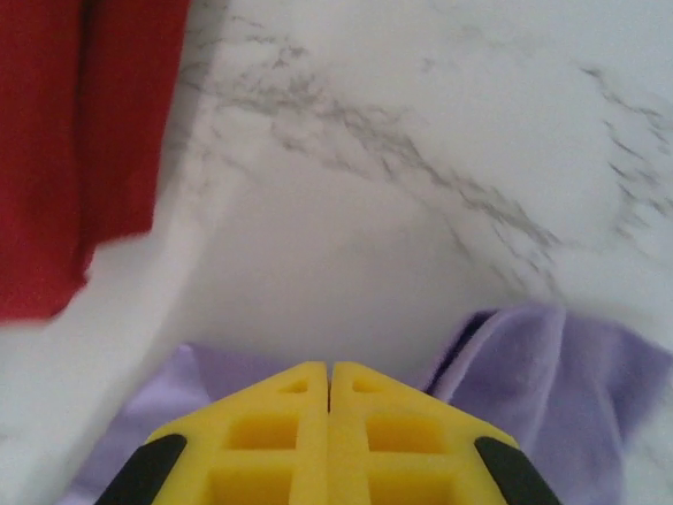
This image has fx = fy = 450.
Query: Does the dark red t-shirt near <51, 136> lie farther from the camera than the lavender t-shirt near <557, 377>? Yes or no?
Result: No
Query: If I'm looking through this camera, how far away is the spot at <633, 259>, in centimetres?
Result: 14.7
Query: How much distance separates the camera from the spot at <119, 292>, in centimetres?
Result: 13.7
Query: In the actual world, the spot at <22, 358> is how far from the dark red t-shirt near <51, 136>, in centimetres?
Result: 8.2
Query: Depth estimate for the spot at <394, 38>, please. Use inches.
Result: 5.2
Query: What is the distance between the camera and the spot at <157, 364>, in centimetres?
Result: 14.1
